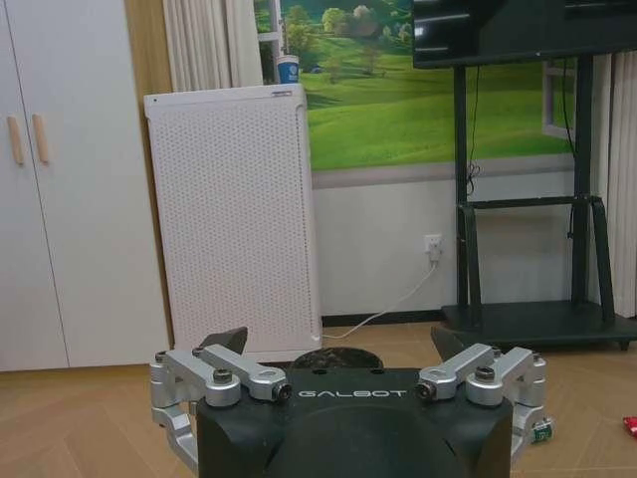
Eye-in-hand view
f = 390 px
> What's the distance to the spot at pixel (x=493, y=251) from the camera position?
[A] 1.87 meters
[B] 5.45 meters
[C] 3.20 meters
A
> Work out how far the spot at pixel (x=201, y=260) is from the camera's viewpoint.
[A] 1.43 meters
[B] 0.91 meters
A
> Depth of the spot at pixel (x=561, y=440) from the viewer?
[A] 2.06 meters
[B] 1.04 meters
B
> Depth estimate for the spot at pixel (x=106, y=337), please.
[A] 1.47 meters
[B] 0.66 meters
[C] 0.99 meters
A
